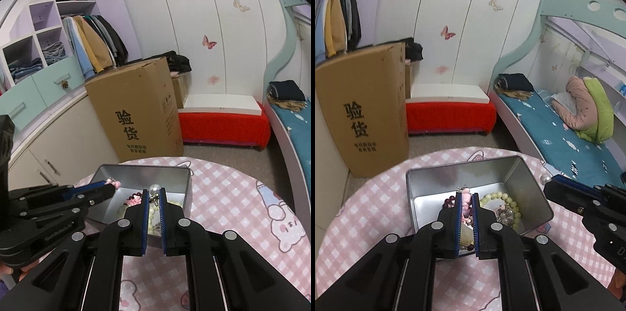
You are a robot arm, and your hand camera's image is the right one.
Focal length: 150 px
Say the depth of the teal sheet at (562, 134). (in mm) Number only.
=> 1026
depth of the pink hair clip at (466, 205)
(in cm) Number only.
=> 11.4
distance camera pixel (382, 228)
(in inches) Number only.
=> 5.9
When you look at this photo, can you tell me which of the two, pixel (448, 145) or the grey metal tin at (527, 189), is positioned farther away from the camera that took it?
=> pixel (448, 145)
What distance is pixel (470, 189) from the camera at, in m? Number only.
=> 0.218
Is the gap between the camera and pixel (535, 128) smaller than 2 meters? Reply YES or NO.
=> YES
